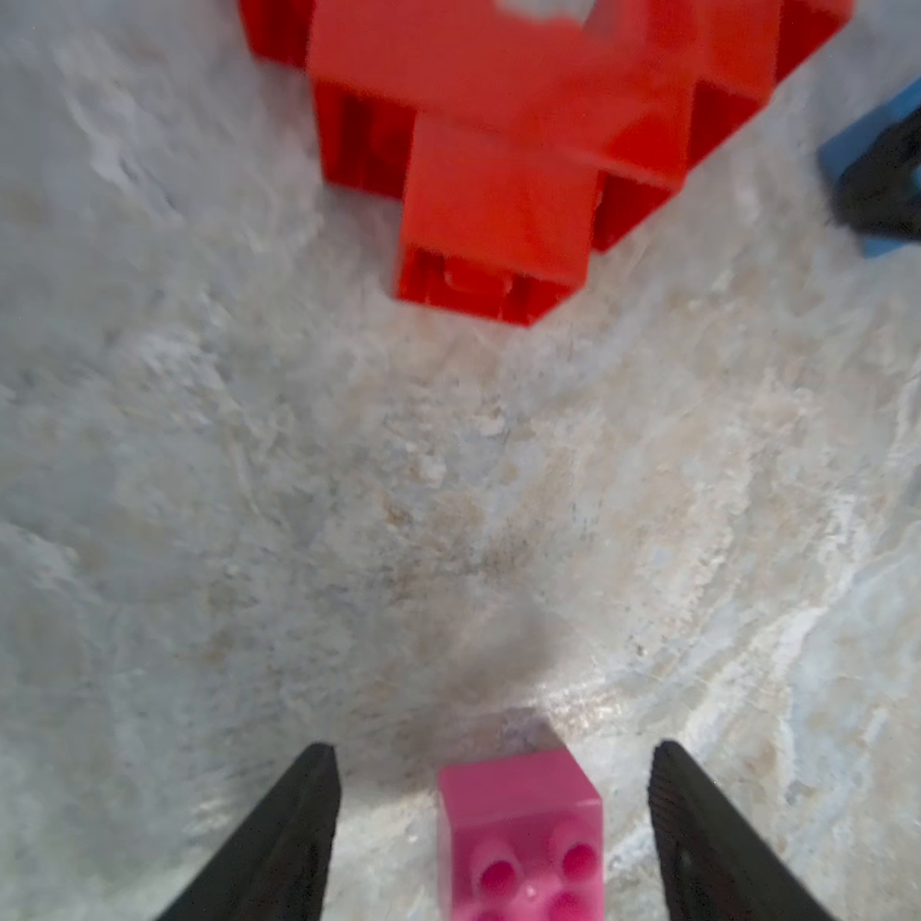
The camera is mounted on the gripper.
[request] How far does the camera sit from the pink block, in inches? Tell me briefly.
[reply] Looking through the camera, the pink block is about 4 inches away.
